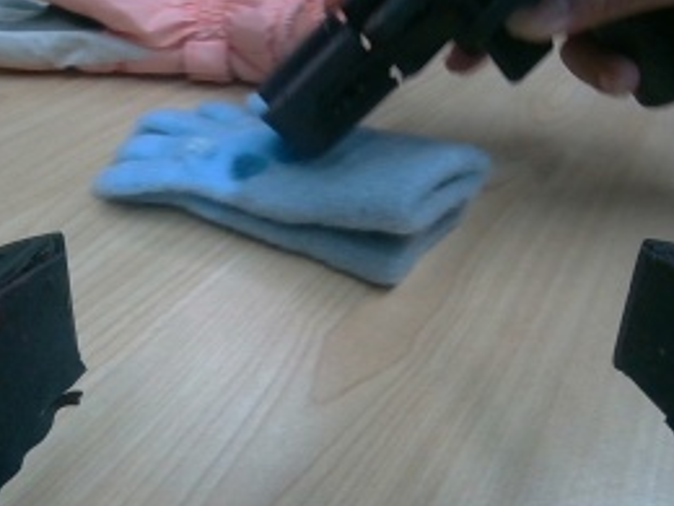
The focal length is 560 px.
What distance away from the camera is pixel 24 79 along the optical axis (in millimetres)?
282

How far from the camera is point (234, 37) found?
0.873ft

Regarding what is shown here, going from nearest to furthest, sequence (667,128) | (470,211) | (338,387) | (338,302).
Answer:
(338,387), (338,302), (470,211), (667,128)

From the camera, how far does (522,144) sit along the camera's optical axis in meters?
0.274

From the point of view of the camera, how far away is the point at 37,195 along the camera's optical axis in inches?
8.18

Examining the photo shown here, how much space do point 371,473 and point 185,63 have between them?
0.720 feet

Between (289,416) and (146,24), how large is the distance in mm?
211

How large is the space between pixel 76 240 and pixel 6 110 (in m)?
0.113

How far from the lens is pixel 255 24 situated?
0.848ft

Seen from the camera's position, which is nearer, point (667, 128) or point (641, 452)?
point (641, 452)

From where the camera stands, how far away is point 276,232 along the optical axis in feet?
0.637

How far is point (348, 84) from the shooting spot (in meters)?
0.174

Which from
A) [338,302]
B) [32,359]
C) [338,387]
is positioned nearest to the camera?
[32,359]

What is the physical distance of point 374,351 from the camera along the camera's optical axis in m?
0.167

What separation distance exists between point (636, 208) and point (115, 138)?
8.84 inches

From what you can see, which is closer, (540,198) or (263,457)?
(263,457)

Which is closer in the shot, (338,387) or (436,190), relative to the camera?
(338,387)

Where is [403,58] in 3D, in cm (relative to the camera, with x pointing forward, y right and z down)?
(16.9, 1.9, -5.8)

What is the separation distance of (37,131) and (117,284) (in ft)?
0.375

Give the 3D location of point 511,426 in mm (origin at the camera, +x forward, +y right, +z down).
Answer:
(152, 45, 46)

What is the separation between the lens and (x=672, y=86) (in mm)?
205

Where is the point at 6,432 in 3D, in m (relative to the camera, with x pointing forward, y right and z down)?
(0.072, -0.044, 0.024)
